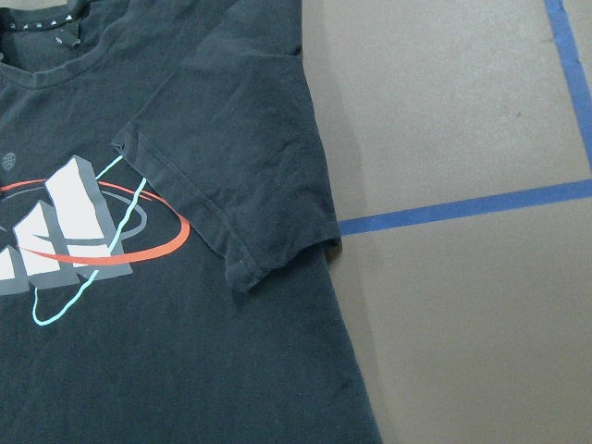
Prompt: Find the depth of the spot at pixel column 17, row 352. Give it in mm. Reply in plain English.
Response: Looks like 347 millimeters.

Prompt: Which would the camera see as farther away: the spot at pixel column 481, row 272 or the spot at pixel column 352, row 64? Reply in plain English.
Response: It's the spot at pixel column 352, row 64.

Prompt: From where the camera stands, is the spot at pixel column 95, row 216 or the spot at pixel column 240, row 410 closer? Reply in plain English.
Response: The spot at pixel column 240, row 410 is closest.

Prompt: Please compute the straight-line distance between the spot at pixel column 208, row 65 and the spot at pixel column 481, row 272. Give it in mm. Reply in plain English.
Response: It's about 249 millimeters.

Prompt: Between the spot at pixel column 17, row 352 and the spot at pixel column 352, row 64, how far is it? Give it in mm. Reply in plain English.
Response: It's about 349 millimeters.

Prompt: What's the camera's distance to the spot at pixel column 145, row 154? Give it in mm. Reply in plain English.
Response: I'd estimate 344 millimeters.

